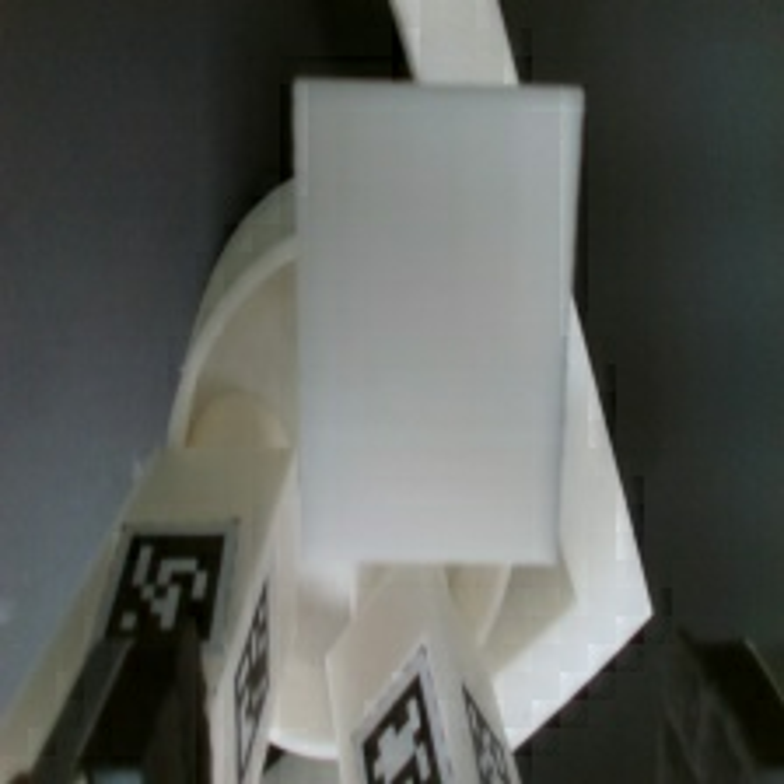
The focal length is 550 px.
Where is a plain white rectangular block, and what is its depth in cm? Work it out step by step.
Location: (435, 225)
Edge pixels: (299, 320), (565, 328)
Size in pixels = sqrt((565 - 299)^2 + (328 - 320)^2) = 266 px
Real size ≈ 3.4 cm
Distance = focal length * real size / size in pixels = 550 * 3.4 / 266 = 7.0 cm
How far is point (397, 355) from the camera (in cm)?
7.0
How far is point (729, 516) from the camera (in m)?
0.213
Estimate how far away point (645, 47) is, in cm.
16.5
